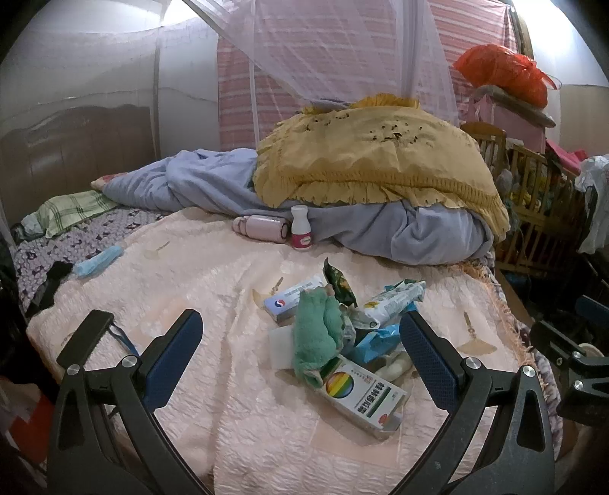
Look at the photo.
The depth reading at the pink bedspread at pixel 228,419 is 21.0 cm.
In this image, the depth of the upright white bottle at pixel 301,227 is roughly 57.3 cm.
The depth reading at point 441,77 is 52.0 cm.
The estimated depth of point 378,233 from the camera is 49.6 cm.
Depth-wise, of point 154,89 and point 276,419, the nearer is point 276,419.
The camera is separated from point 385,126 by 51.3 cm.
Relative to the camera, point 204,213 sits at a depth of 75.4 cm.
